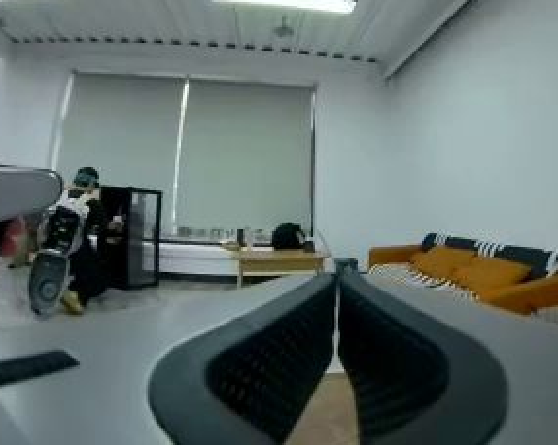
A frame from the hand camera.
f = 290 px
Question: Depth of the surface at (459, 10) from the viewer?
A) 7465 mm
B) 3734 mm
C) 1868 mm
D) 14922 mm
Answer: C) 1868 mm

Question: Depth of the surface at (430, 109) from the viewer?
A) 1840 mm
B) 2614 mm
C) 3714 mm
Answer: B) 2614 mm

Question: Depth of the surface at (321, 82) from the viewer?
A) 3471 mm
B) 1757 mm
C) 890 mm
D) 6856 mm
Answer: A) 3471 mm

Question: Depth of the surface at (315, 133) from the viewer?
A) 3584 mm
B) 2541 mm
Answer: A) 3584 mm

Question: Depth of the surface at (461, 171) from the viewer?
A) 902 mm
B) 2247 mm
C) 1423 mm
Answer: B) 2247 mm

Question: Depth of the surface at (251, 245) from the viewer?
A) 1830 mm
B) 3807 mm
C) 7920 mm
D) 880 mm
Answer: B) 3807 mm

